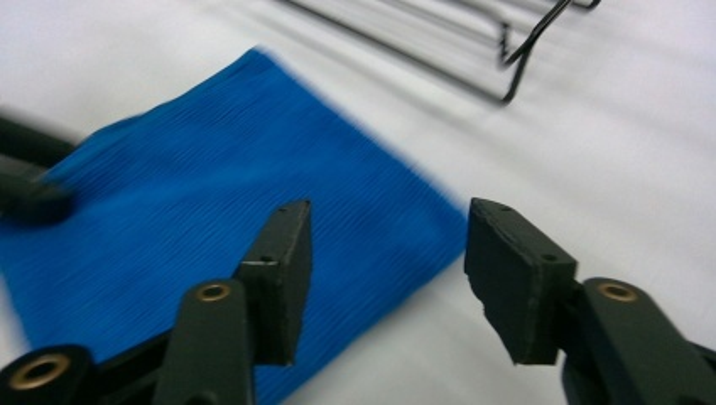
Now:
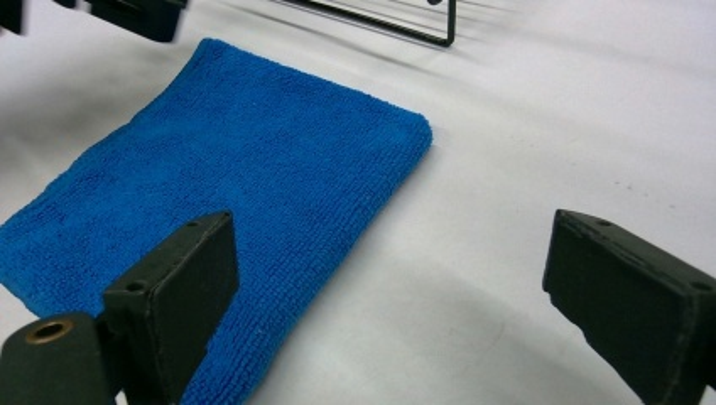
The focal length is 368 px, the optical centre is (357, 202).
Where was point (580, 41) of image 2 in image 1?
[651, 116]
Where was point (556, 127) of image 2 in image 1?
[631, 228]
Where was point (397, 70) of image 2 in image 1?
[447, 128]
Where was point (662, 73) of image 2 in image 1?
out of view
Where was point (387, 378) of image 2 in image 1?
out of view
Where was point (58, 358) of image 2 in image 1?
on the gripper
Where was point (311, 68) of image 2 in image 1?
[346, 113]
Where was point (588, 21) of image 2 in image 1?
[659, 90]
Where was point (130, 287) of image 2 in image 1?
on the gripper
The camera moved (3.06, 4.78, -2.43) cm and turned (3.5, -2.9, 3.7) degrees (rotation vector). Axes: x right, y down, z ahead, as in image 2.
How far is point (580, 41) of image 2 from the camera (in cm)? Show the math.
Same point in image 1: (651, 116)
Lens distortion: small
Without the rotation = (651, 116) rotated by (-3.5, 2.9, -3.7) degrees = (673, 116)
Disparity in x = 673 - 580 = 93 px
Pixels from centre = 673 - 357 = 316 px
Depth = (focal length * move right - pixels from centre * move ahead) / disparity = (368 * 3.06 - 316 * (-2.43)) / 93 = (1126.08 - (-767.88)) / 93 = 1893.96 / 93 = 20.4 cm
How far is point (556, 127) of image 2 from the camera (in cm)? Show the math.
Same point in image 1: (631, 228)
Lens distortion: small
Without the rotation = (631, 228) rotated by (-3.5, 2.9, -3.7) degrees = (664, 233)
Disparity in x = 664 - 556 = 108 px
Pixels from centre = 664 - 357 = 307 px
Depth = (focal length * move right - pixels from centre * move ahead) / disparity = (368 * 3.06 - 307 * (-2.43)) / 108 = (1126.08 - (-746.01)) / 108 = 1872.09 / 108 = 17.3 cm
